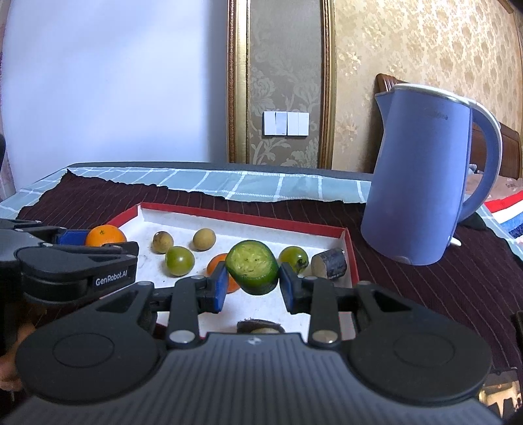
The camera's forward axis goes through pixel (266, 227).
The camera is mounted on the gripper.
1. Estimate the offset from the camera to the blue kettle in centimeters, expressed along x right, y down, z forward.
(20.3, -3.7, 24.4)
2. What are the camera-frame x, y, z coordinates of the dark stub, in centimeters? The axes are x right, y down, z forward.
(7.7, 5.8, 23.9)
